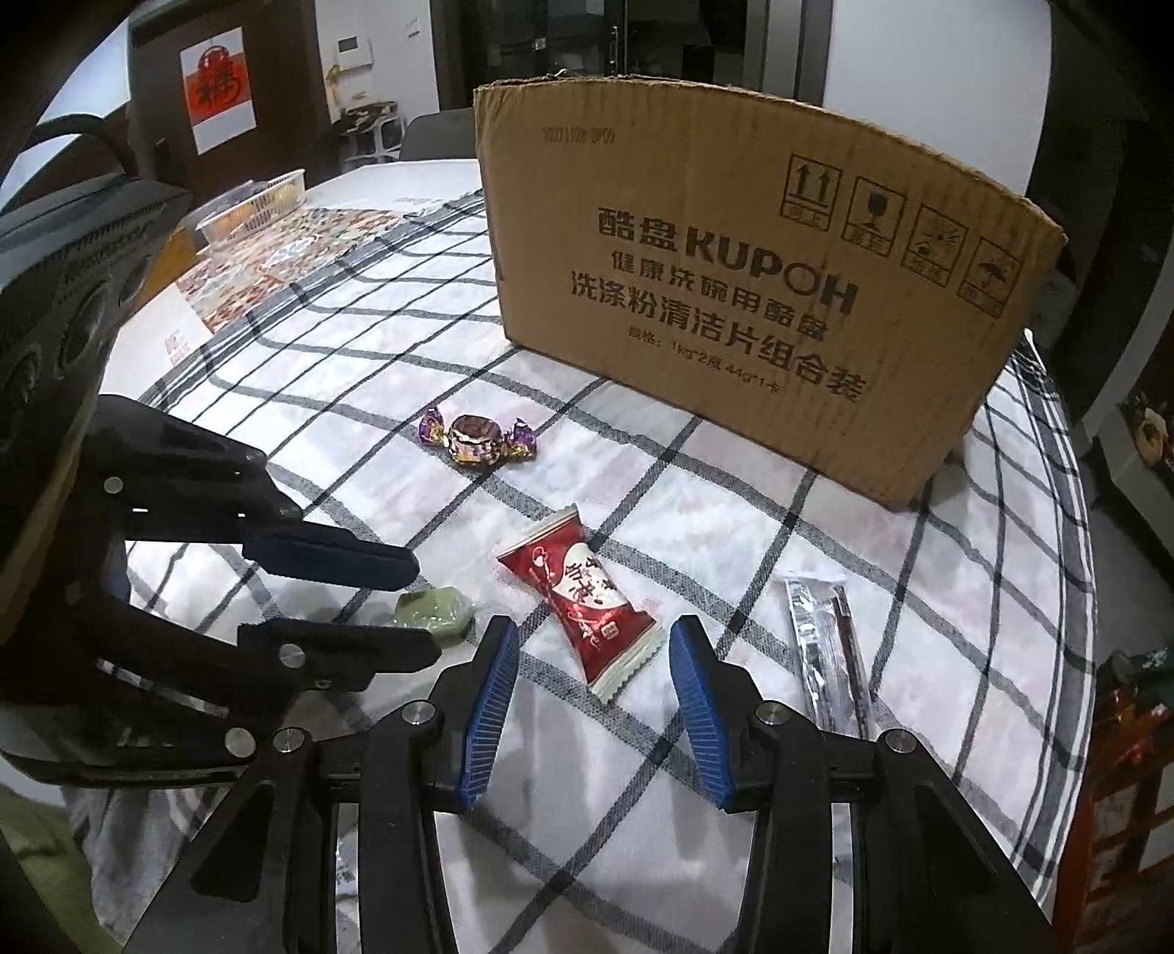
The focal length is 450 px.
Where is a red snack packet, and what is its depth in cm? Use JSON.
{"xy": [580, 595], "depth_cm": 14.1}
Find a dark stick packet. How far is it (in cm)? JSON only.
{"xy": [826, 661], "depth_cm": 13.0}
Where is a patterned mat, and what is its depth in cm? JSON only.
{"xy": [294, 250], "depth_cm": 42.9}
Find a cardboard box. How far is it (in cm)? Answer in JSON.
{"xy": [734, 294], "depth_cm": 15.0}
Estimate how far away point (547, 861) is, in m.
0.107
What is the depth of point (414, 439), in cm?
20.7
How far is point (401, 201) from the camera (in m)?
0.498
